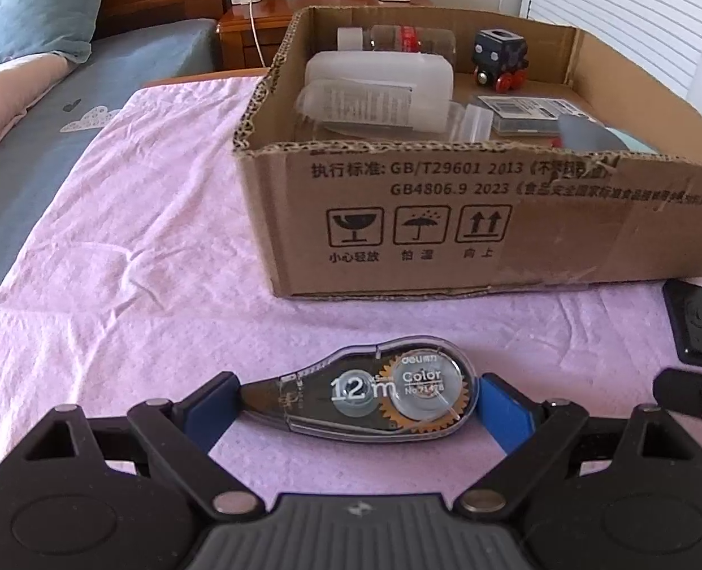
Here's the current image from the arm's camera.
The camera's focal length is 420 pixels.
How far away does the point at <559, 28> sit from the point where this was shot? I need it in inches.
about 11.3 inches
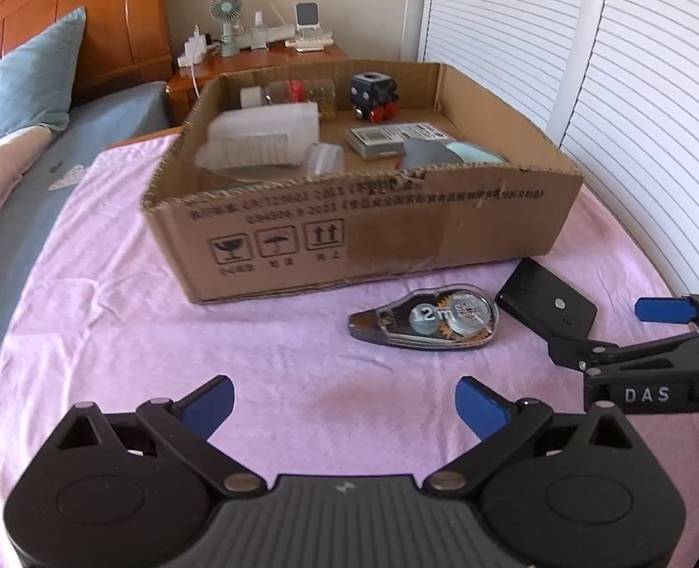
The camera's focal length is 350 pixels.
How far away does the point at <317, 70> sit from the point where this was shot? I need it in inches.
about 12.3 inches
